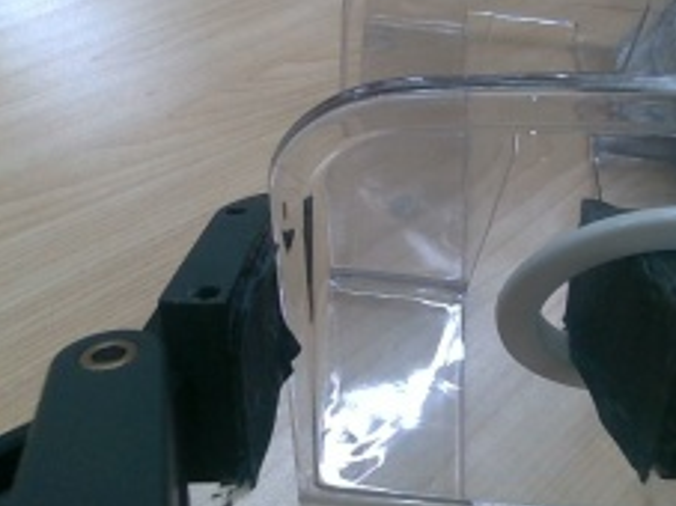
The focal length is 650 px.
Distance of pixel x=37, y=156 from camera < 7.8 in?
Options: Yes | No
No
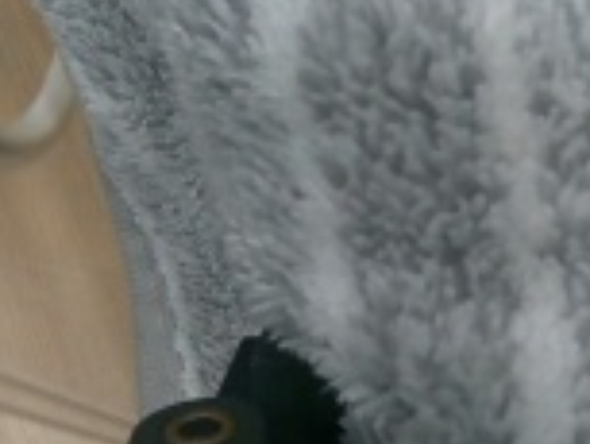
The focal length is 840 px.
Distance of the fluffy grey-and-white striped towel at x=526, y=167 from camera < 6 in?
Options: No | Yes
Yes
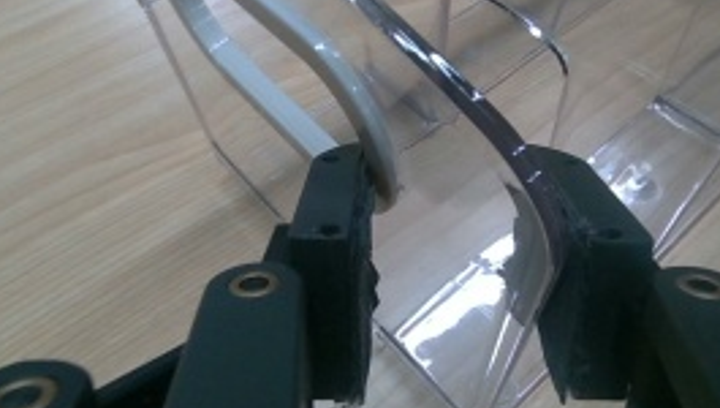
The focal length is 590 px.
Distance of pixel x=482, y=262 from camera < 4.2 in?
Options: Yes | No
No
